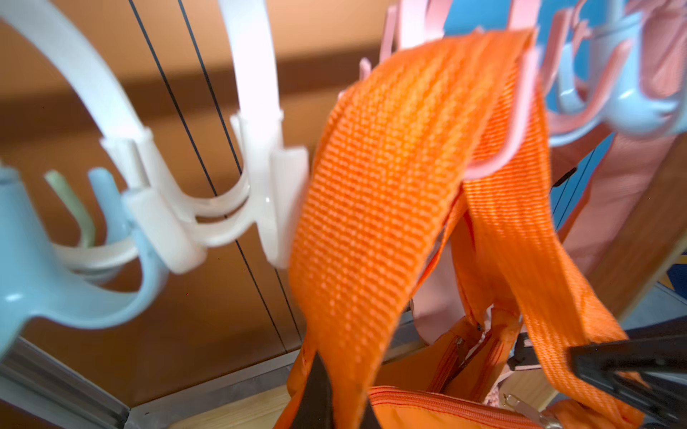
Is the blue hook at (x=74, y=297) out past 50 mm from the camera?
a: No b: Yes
b
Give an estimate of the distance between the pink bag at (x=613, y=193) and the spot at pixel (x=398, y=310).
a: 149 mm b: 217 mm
b
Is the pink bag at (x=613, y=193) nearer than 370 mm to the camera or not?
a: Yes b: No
a
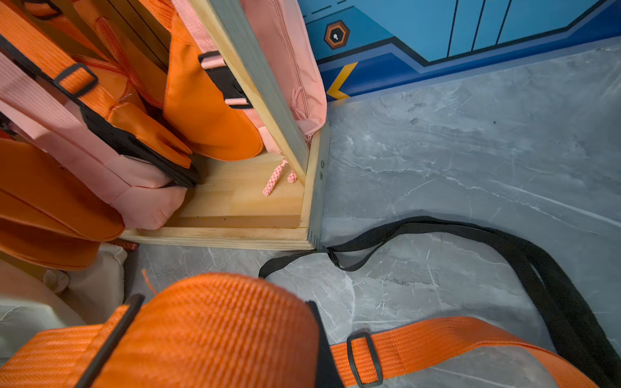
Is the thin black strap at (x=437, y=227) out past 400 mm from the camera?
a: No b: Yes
a
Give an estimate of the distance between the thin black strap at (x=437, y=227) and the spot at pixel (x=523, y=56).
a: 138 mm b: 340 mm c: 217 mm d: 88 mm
b
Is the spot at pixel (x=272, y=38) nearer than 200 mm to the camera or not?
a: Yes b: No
b
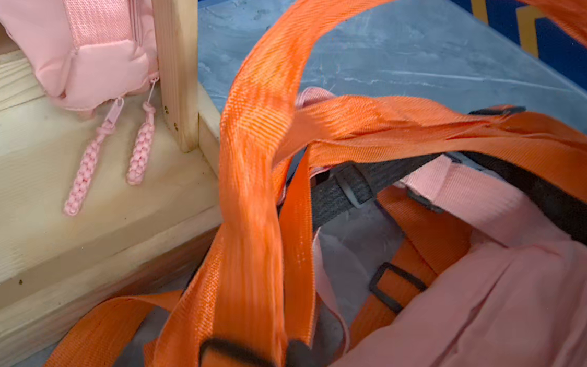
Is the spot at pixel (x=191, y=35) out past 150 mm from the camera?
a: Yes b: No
a
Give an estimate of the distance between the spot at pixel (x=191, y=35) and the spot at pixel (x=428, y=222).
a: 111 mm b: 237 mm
b
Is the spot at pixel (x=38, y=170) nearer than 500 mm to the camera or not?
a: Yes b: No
a
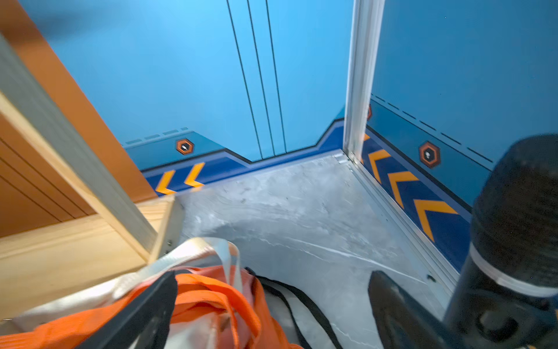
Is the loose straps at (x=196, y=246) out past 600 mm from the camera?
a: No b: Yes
a
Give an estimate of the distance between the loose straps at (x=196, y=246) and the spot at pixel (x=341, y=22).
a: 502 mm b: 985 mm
a
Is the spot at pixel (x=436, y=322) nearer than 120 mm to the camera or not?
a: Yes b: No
a
